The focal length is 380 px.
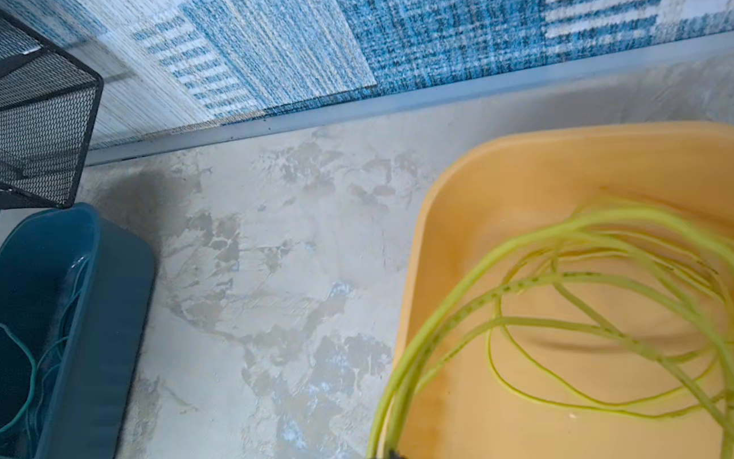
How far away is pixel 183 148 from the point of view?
44.9 centimetres

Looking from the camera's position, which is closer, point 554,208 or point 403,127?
point 554,208

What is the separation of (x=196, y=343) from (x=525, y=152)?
0.29 meters

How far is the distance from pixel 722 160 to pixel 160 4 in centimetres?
38.6

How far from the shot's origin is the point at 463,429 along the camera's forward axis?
216mm

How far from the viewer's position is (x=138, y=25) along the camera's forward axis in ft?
1.17

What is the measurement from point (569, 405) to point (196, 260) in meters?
0.32

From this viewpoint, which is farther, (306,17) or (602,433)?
(306,17)

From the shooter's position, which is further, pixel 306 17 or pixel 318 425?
pixel 306 17

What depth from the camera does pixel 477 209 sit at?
232mm

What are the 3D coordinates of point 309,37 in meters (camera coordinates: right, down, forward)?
(-0.046, -0.145, 0.333)

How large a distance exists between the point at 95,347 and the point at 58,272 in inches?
6.59

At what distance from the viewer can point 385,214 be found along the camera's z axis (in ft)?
0.97

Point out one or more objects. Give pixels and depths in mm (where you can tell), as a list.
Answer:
- cables (452, 315)
- blue tub (121, 310): 341 mm

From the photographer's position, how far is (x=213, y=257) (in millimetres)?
360

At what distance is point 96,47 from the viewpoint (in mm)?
389

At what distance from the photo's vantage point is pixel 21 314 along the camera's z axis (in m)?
0.40

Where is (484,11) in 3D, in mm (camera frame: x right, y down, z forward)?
(84, -143, 284)
